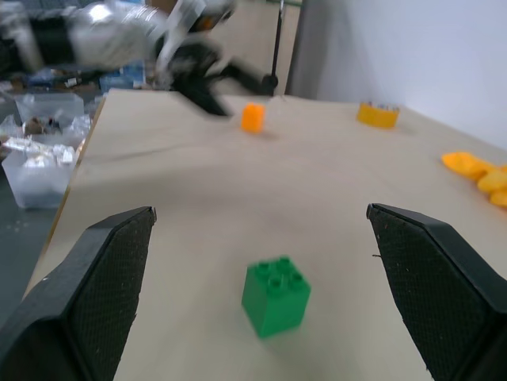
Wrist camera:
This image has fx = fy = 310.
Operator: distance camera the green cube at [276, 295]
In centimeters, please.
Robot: 19.1 centimeters
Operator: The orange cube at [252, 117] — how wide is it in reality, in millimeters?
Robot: 39 millimeters
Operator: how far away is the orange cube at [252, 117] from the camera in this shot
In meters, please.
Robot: 0.534 meters
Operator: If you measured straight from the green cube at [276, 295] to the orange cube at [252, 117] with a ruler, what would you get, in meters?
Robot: 0.391 meters
